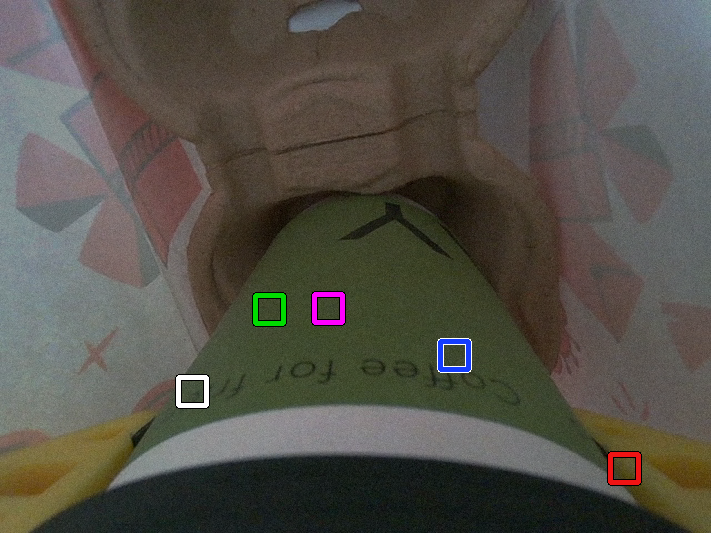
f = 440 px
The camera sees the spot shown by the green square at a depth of 7.5 cm.
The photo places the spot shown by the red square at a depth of 6.6 cm.
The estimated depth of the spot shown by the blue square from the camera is 6.1 cm.
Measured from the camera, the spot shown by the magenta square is 7.0 cm away.
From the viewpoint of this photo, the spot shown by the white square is 6.4 cm away.
